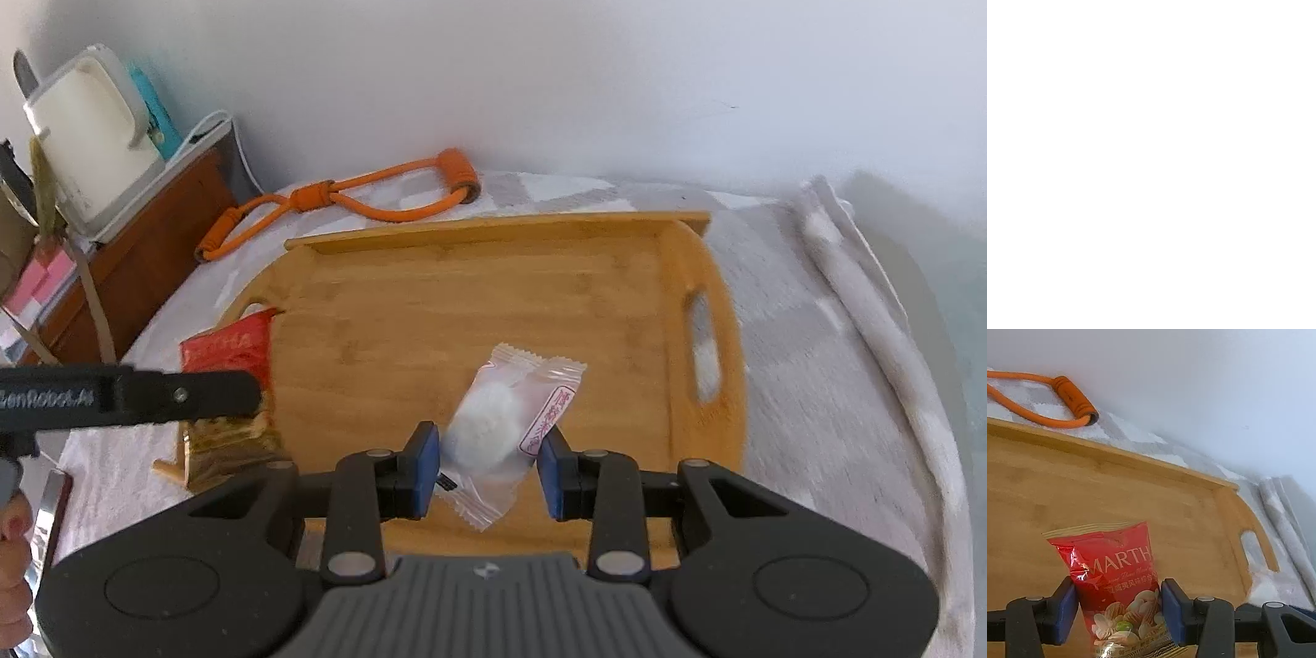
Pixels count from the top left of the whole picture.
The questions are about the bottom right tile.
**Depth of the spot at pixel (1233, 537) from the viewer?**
15.2 in

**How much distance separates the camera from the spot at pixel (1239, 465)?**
22.7 in

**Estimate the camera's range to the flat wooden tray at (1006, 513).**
10.3 in

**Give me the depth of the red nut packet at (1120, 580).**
5.7 in

